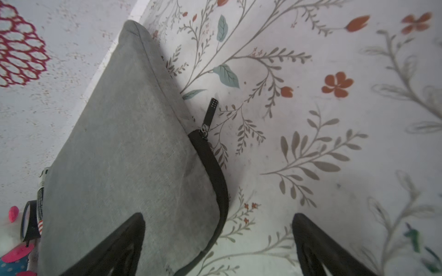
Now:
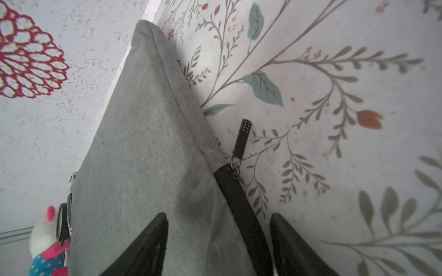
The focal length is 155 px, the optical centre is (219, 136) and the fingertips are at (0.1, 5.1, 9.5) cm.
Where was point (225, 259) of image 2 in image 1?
[194, 185]
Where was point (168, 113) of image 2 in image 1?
[152, 93]
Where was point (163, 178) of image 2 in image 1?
[147, 143]
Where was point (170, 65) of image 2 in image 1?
[154, 59]
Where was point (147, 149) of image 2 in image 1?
[133, 125]
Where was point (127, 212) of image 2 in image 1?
[112, 181]
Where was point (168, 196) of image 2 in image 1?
[152, 156]
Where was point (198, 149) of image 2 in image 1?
[176, 118]
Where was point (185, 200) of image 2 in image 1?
[165, 155]
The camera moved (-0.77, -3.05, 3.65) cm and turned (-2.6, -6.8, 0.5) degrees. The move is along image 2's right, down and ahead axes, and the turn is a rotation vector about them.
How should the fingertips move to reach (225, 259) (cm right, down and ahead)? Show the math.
Match in image 1: (194, 185)
Lens distortion: small
With the camera's turn undone = (194, 185) rotated by (2.6, 6.8, -0.5) degrees = (213, 177)
Disparity in y = 177 − 259 = -82 px
Pixels from centre = 177 − 136 = 41 px
Depth = (focal length × move down − pixels from centre × move ahead) ÷ disparity = (155 × (-3.05) − 41 × 3.65) ÷ (-82) = (-472.75 − 149.65) ÷ (-82) = -622.4 ÷ (-82) = 7.6 cm
Right of the camera ≈ 0.3 cm
Down from the camera ≈ 5.6 cm
From the fingertips = (right, down, depth) − fingertips = (0.3, 5.6, 7.6) − (0.1, 5.1, 9.5) = (0.2, 0.5, -1.9) cm
Between the fingers? yes
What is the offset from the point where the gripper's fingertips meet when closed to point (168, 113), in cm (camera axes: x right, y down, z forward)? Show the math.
Match in image 1: (152, 93)
Lens distortion: small
With the camera's turn undone = (152, 93) rotated by (2.6, 6.8, -0.5) degrees = (172, 88)
Disparity in y = 88 − 113 = -25 px
Pixels from centre = 88 − 136 = -48 px
Depth = (focal length × move down − pixels from centre × move ahead) ÷ disparity = (155 × (-3.05) − (-48) × 3.65) ÷ (-25) = (-472.75 − (-175.2)) ÷ (-25) = -297.55 ÷ (-25) = 11.9 cm
Right of the camera ≈ -3.9 cm
Down from the camera ≈ -1.6 cm
From the fingertips = (right, down, depth) − fingertips = (-3.9, -1.6, 11.9) − (0.1, 5.1, 9.5) = (-4.0, -6.7, 2.4) cm
Between the fingers? no
